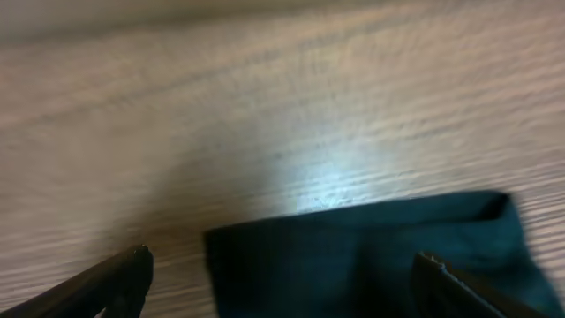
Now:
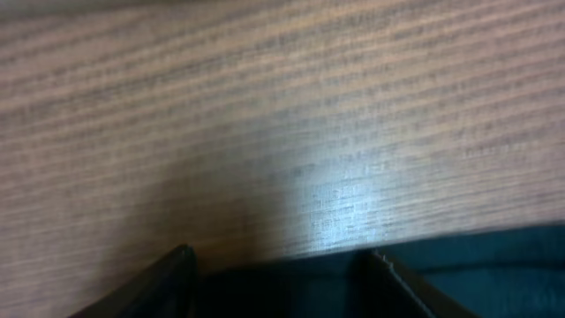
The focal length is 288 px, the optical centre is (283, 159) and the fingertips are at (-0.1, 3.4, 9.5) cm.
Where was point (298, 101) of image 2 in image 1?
[279, 103]
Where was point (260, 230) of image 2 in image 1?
[249, 201]
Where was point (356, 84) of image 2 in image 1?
[322, 89]
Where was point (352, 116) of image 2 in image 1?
[319, 114]
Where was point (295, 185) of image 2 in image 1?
[277, 166]
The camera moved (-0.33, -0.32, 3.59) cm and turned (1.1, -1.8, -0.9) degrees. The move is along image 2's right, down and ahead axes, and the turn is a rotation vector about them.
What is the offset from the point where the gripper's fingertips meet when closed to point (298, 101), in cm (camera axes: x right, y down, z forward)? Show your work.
Match in image 1: (279, 103)
Lens distortion: small
Corrected for the turn = (279, 103) rotated by (-1.1, 1.8, 0.9) degrees = (289, 109)
Disparity in x = 289 - 298 = -9 px, too small to triangulate
Estimated depth ~ 11.4 cm
Right of the camera = (x - centre x) * depth / focal length = (298 - 283) * 11.4 / 288 = 0.6 cm
Down from the camera = (y - centre y) * depth / focal length = (101 - 159) * 11.4 / 288 = -2.3 cm
Offset = (right, down, depth) - fingertips = (0.6, -2.3, 11.4) - (-0.1, 3.4, 9.5) = (0.7, -5.7, 1.9) cm
Between the fingers? no
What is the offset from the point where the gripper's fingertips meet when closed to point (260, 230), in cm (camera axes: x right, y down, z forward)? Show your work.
Match in image 1: (249, 201)
Lens distortion: small
Corrected for the turn = (249, 201) rotated by (-1.1, 1.8, 0.9) degrees = (257, 206)
Disparity in y = 206 - 230 = -24 px
Pixels from centre = 206 - 159 = 47 px
Depth = (focal length * move down - pixels from centre * move ahead) / disparity = (288 * (-0.32) - 47 * 3.59) / (-24) = (-92.16 - 168.73) / (-24) = -260.89 / (-24) = 10.9 cm
Right of the camera = (x - centre x) * depth / focal length = (260 - 283) * 10.9 / 288 = -0.9 cm
Down from the camera = (y - centre y) * depth / focal length = (230 - 159) * 10.9 / 288 = 2.7 cm
Offset = (right, down, depth) - fingertips = (-0.9, 2.7, 10.9) - (-0.1, 3.4, 9.5) = (-0.8, -0.7, 1.4) cm
Between the fingers? no
